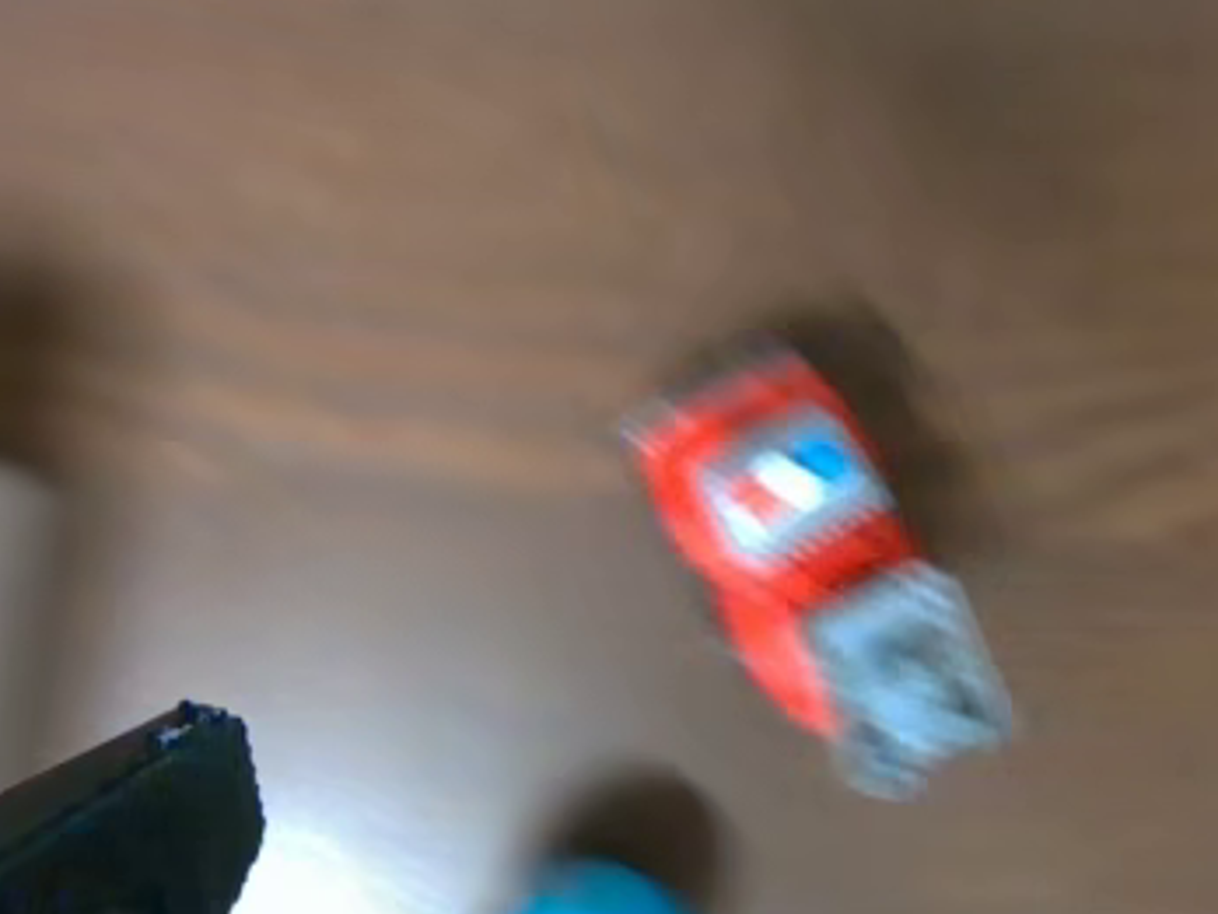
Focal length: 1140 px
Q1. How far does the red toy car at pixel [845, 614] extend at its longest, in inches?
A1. Approximately 4.6in.

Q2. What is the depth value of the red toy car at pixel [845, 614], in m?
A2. It's 0.274m away.

